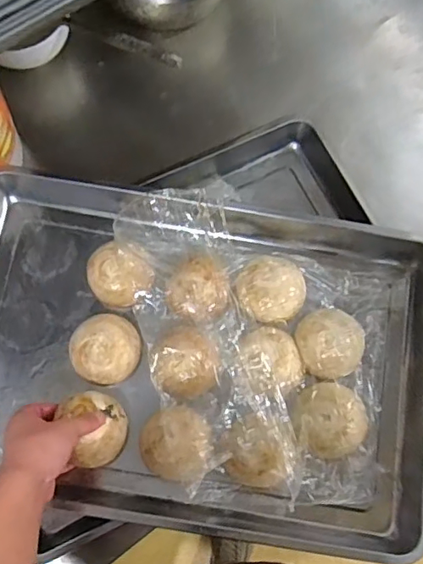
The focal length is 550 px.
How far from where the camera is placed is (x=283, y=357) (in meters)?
0.664

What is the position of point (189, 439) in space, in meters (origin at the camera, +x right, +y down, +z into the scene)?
(-0.026, 0.184, 0.620)

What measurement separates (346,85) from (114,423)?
638 millimetres

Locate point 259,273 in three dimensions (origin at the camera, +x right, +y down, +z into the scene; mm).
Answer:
(61, -8, 694)

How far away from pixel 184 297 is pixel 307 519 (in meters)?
0.313

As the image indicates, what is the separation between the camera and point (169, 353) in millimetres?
651

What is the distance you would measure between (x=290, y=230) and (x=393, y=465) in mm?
332

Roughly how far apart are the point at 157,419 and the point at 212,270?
0.196 m

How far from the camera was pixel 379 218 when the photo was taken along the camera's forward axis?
0.824 meters

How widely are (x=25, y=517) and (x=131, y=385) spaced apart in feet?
0.831

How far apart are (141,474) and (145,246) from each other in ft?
0.944

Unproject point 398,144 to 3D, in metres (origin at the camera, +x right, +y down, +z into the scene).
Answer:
(0.292, -0.210, 0.874)

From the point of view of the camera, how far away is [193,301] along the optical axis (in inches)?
26.52

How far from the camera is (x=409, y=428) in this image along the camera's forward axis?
0.654 metres

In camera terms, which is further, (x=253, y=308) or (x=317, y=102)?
(x=317, y=102)

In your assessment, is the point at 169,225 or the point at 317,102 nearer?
the point at 169,225

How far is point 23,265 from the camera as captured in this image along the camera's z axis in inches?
28.70

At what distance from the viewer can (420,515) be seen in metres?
0.596

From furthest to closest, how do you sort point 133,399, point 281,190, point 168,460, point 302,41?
point 302,41
point 281,190
point 133,399
point 168,460

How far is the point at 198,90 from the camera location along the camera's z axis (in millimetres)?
878

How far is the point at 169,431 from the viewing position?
0.617m

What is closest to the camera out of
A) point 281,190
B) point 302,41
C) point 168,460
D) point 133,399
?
point 168,460

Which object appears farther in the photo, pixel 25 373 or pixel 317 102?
pixel 317 102
